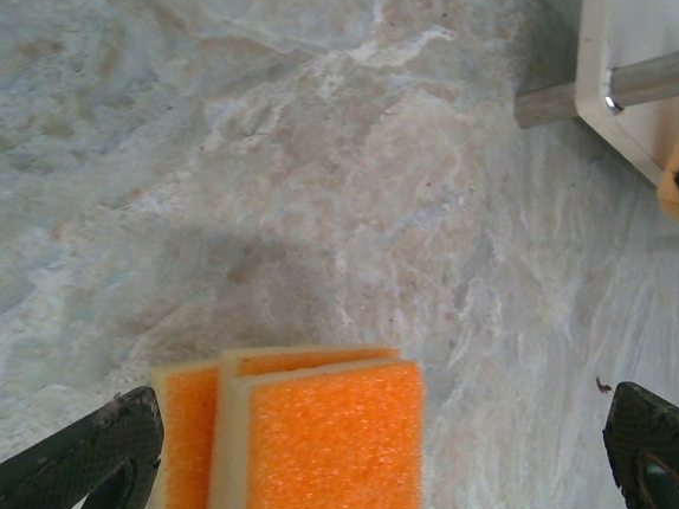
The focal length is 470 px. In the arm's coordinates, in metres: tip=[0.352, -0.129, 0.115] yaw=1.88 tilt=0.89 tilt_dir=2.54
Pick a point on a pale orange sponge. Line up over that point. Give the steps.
Pale orange sponge: at (185, 385)
Going straight down, the gripper lands at: (181, 342)
Gap right in the image ~ -0.005 m
Gap up in the image ~ -0.012 m
Image right, in the arm's axes = (cos(yaw), sin(yaw)) = (cos(1.88), sin(1.88)) = (-0.304, 0.953)
Image up, in the arm's axes = (-sin(yaw), cos(yaw)) = (-0.953, -0.304)
Move = gap right * image right + gap up * image up = -0.005 * (-0.304, 0.953) + (-0.012) * (-0.953, -0.304) = (0.013, -0.001) m
Goal = tip + move = (0.352, -0.129) + (0.013, -0.001) = (0.365, -0.130) m
Length of the move = sqrt(0.013**2 + (-0.001)**2) = 0.013 m
Lined up before moving (within 0.02 m)? 0.013 < 0.02, so yes
